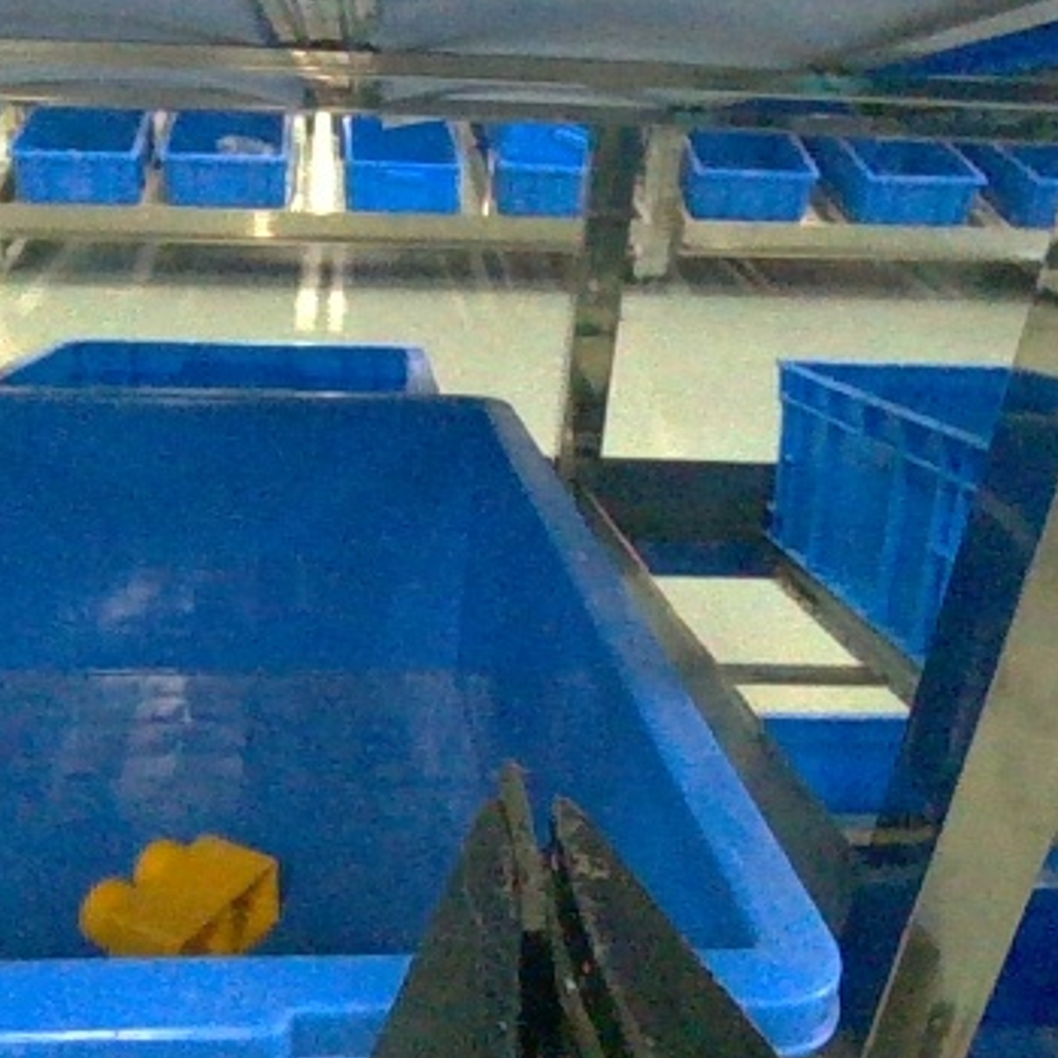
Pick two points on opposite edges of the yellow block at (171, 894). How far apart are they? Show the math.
Real size ≈ 7.6 cm
Edges: (89, 894), (277, 894)
Apparent size = 277 - 89 = 188 px
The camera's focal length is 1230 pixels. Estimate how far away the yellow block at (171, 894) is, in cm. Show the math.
Depth = focal length * real size / apparent size = 1230 * 7.6 / 188 = 49.7 cm
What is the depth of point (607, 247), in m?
1.03
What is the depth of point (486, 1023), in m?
0.07
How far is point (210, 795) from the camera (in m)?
0.62
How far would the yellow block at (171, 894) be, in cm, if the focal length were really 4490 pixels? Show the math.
Depth = focal length * real size / apparent size = 4490 * 7.6 / 188 = 181.5 cm
